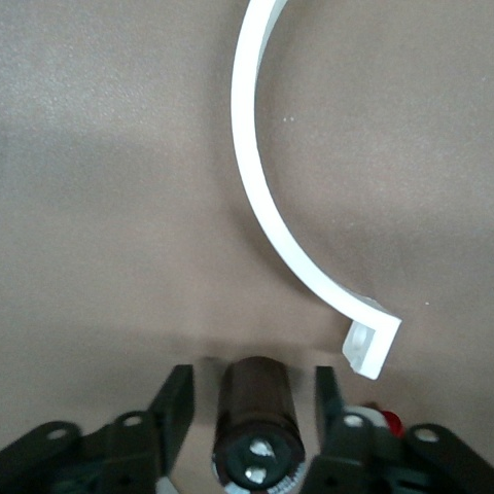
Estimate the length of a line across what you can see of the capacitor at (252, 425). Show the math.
Real size ≈ 2.6 cm
Opposite edges: (217, 425), (296, 425)
Size in the image = 296 − 217 = 79 px
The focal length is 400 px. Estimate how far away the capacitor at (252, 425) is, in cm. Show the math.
Distance from the camera = focal length × real size ÷ size in the image = 400 × 2.6 ÷ 79 = 13.2 cm
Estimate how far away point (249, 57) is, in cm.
11.9
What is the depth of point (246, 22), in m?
0.117
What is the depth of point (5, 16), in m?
0.135
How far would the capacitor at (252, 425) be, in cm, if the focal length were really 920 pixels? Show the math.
Distance from the camera = focal length × real size ÷ size in the image = 920 × 2.6 ÷ 79 = 30.3 cm
